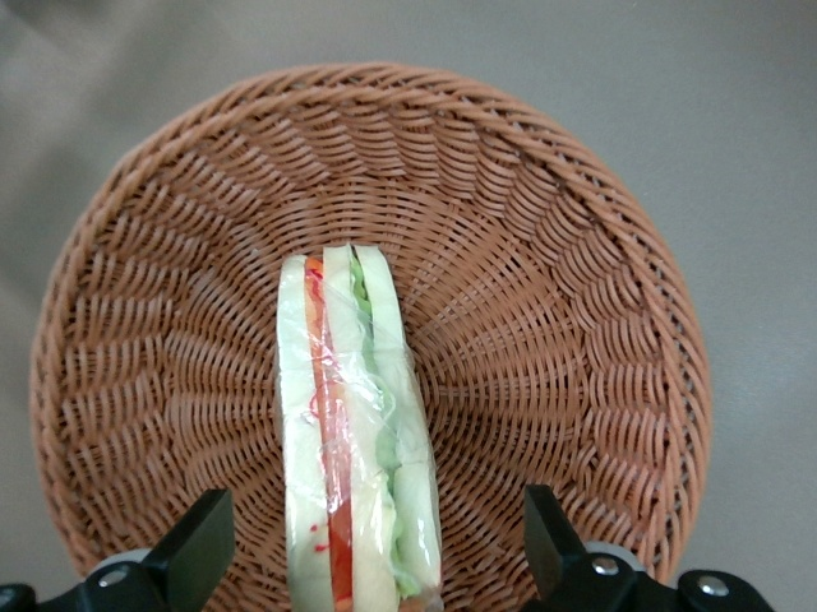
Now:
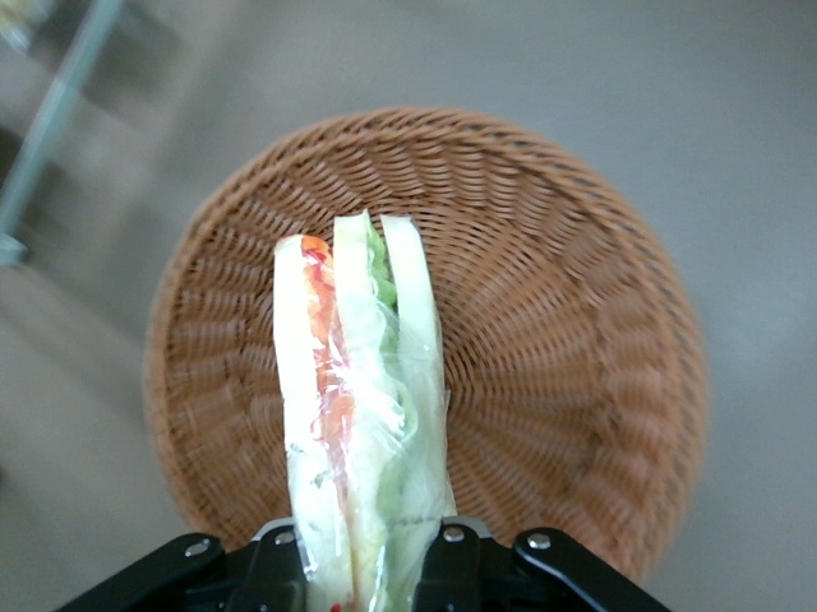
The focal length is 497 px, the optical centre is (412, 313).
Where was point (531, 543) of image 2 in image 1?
on the gripper
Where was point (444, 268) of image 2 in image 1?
[419, 266]
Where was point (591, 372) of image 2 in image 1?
[573, 405]
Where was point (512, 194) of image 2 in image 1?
[507, 187]
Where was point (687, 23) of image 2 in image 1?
[721, 23]
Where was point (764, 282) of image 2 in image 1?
[772, 324]
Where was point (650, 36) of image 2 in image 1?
[679, 32]
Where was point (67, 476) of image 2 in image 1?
out of view
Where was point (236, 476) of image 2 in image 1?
[139, 486]
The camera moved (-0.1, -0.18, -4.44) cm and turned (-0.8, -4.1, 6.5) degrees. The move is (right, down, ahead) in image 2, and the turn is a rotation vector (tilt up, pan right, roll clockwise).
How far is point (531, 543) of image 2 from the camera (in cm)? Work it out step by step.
In image 1: it moves with the camera, so can't triangulate
Depth ≈ 10.8 cm
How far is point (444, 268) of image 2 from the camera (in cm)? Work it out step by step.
In image 1: (419, 266)
Lens distortion: small
With the camera's turn undone = (419, 266) rotated by (0.8, 4.1, -6.5) degrees = (449, 256)
Disparity in y = 256 − 268 = -12 px
Pixels from centre = 256 − 313 = -57 px
Depth = (focal length × move down − pixels from centre × move ahead) ÷ disparity = (497 × (-0.18) − (-57) × (-4.44)) ÷ (-12) = (-89.46 − 253.08) ÷ (-12) = -342.54 ÷ (-12) = 28.5 cm
